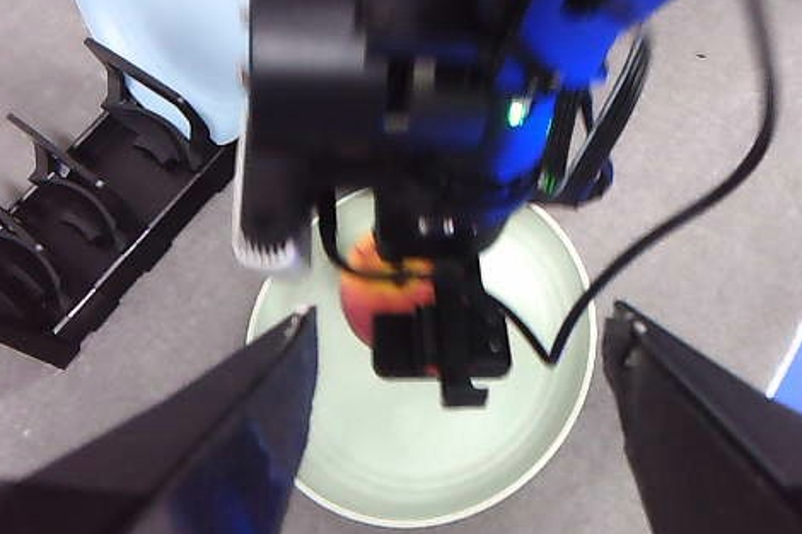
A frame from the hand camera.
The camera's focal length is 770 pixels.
To be in line with the apple, the fingertips should slide 4.0 centimetres left.
The gripper's remaining advance to be level with the apple is 19.7 centimetres.
